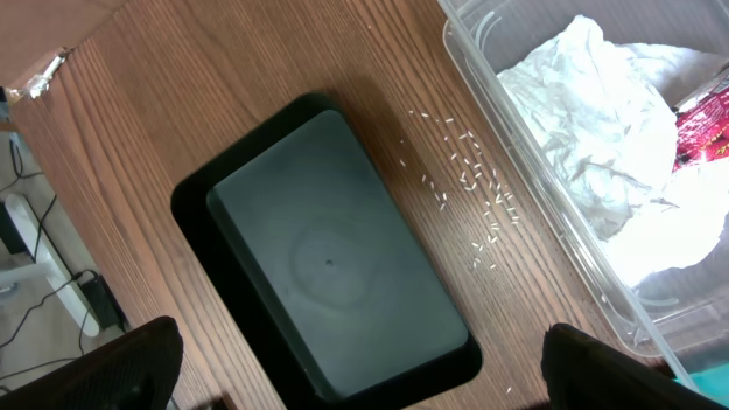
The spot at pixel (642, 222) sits 20.7 centimetres from the camera.
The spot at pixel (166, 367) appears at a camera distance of 8.8 centimetres.
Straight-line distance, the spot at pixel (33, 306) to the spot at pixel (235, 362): 183.4 centimetres.
